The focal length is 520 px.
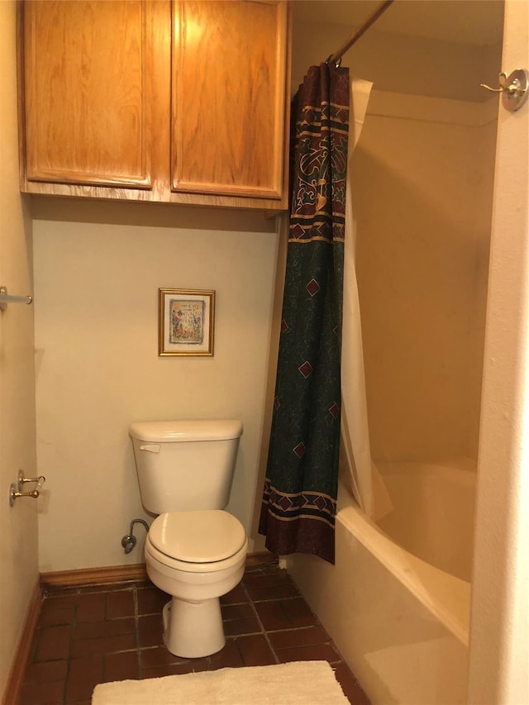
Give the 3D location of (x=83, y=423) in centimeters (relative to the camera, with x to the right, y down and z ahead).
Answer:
(-77, 30, 223)

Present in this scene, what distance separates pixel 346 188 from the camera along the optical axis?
72.1 inches

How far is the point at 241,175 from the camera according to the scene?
1968 mm

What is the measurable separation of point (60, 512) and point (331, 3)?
94.8 inches

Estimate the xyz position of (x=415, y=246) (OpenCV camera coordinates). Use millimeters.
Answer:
(719, -504, 2494)

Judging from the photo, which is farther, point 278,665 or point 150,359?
point 150,359

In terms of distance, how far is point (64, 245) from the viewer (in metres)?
2.13

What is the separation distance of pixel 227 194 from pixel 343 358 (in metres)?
0.75

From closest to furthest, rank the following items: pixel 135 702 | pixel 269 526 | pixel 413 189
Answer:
pixel 135 702, pixel 269 526, pixel 413 189

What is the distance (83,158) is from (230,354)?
3.25 ft

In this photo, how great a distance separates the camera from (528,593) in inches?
37.4

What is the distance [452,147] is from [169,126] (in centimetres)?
138

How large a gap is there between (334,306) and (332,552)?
0.89 metres

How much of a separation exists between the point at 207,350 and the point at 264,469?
62 cm

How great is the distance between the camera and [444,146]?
2479 millimetres

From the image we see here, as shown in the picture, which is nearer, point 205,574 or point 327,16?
point 205,574

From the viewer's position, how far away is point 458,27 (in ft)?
7.54

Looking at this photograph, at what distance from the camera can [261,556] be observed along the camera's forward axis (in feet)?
8.18

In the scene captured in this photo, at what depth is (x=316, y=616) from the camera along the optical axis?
2.09 m

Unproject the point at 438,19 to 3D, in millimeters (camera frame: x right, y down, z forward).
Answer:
(743, -1423, 2236)

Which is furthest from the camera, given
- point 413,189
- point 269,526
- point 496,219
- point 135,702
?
point 413,189

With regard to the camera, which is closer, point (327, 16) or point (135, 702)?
point (135, 702)

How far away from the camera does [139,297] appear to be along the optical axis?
2232 mm
